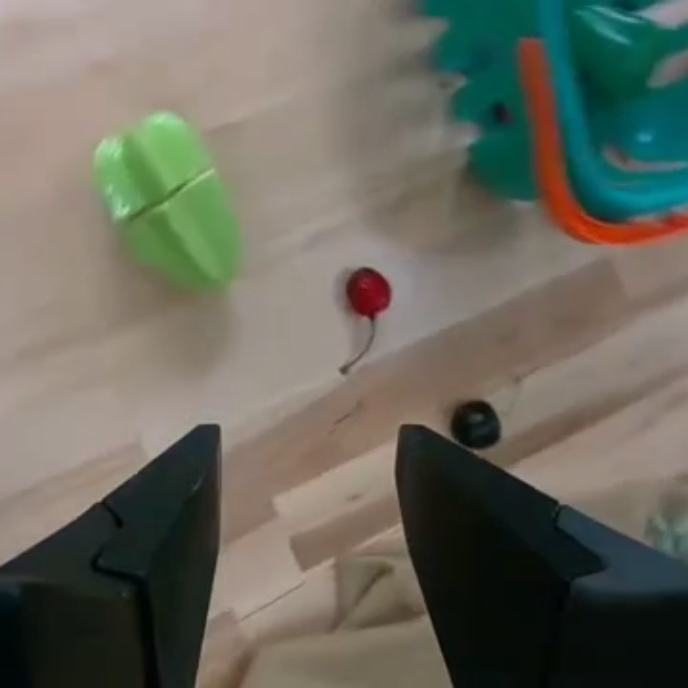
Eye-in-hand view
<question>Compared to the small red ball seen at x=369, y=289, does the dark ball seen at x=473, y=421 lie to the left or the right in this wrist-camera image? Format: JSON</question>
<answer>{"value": "right"}</answer>
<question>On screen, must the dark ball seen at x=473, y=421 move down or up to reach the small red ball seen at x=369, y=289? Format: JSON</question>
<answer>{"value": "up"}</answer>
